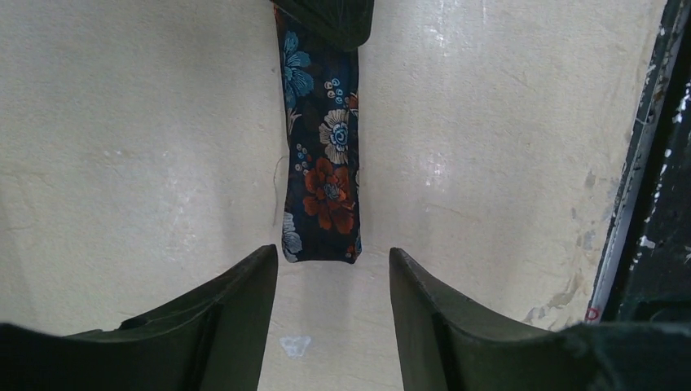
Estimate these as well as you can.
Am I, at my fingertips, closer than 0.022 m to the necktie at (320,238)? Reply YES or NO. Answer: YES
